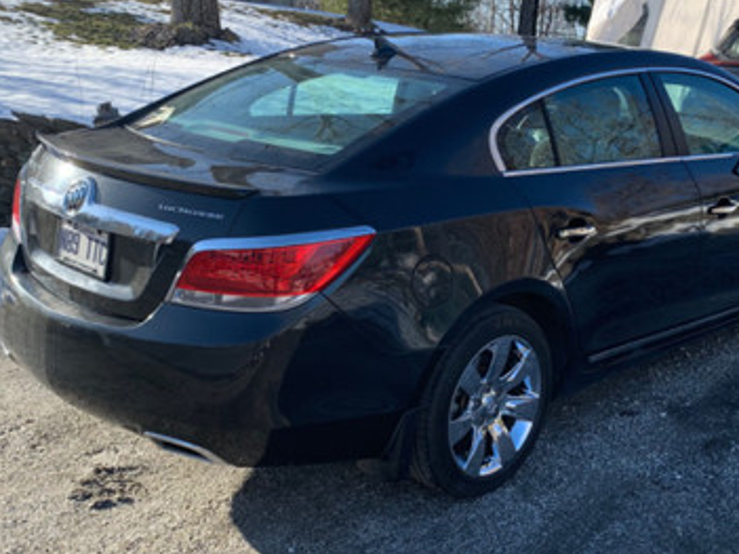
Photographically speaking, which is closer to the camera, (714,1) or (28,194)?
(28,194)

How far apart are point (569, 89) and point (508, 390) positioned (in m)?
1.25

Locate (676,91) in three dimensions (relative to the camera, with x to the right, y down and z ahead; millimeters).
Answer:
(1424, -859, 4632)

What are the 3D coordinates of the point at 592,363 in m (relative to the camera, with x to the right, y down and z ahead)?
(0.91, 0.35, 4.10)

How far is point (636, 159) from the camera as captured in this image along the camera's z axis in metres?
4.26

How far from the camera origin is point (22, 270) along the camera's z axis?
3718 millimetres

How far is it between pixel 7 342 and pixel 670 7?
12068 mm

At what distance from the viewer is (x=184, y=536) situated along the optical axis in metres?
3.50

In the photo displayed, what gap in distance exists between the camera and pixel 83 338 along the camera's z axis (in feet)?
10.9

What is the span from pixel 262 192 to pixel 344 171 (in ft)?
1.02

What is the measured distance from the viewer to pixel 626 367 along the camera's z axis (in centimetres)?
431

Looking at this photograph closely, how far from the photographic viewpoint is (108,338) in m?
3.24

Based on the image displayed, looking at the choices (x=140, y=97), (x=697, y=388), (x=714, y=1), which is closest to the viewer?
(x=697, y=388)

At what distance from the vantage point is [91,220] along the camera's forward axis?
11.1ft

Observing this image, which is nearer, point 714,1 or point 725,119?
point 725,119

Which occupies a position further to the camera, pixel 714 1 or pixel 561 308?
pixel 714 1

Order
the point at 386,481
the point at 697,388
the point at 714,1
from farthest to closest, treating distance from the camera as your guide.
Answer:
1. the point at 714,1
2. the point at 697,388
3. the point at 386,481

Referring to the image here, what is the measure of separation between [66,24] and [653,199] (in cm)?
1131

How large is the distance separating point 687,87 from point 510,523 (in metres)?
2.31

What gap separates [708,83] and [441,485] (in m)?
2.54

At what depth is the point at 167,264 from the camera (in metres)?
3.18

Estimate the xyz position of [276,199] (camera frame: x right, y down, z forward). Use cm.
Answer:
(-28, -24, 315)

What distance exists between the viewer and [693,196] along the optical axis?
14.6 feet
